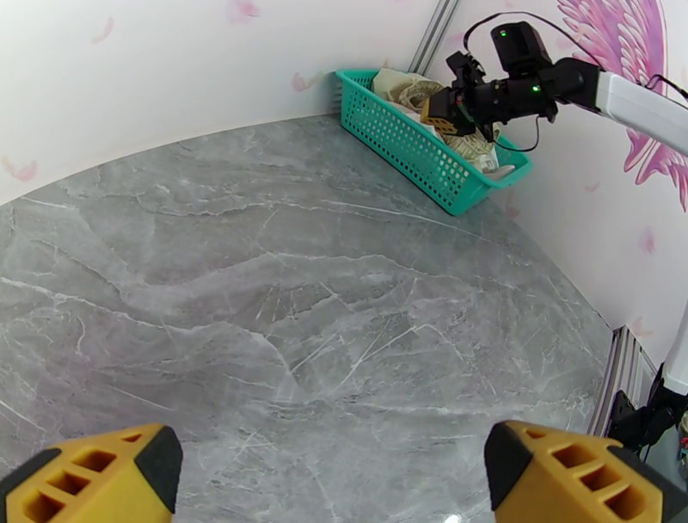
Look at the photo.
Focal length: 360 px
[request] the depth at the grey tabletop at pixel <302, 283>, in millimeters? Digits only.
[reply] 383
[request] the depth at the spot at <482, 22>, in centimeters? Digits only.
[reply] 55.2
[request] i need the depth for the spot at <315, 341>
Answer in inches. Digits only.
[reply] 13.5
